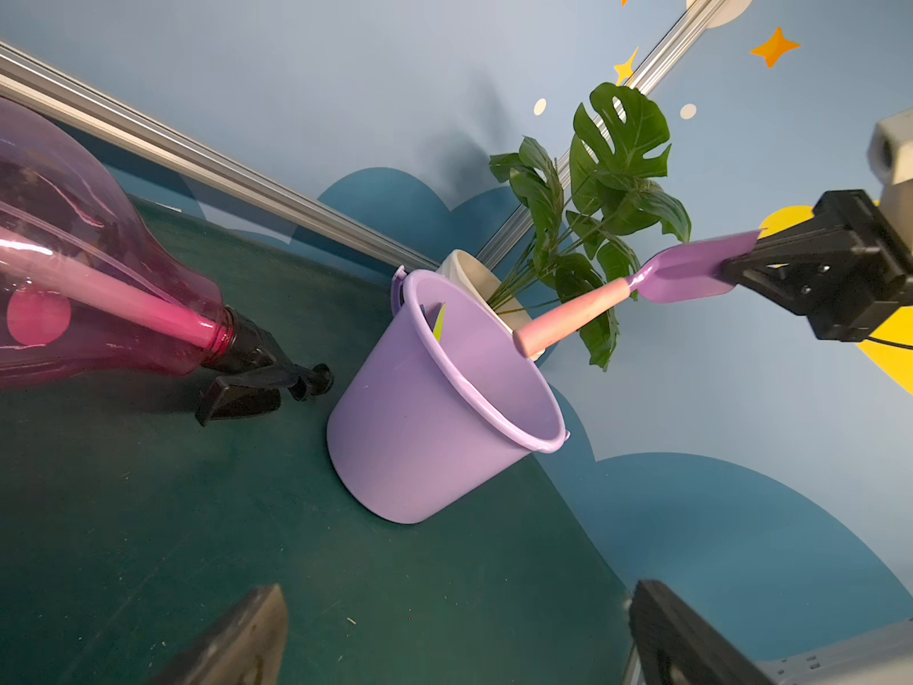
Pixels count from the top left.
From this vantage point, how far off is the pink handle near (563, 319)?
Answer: The pink handle near (563, 319) has a depth from the camera of 28.7 centimetres.
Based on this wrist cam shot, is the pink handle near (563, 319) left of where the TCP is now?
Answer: No.
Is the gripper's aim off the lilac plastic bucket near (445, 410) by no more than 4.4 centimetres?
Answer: No.
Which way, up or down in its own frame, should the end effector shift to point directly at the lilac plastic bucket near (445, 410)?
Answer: To aim directly at the lilac plastic bucket near (445, 410), the end effector must shift, in its own frame, down.
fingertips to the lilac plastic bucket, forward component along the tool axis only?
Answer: Along the gripper's pointing direction, the lilac plastic bucket lies ahead of the fingertips by 19.0 centimetres.
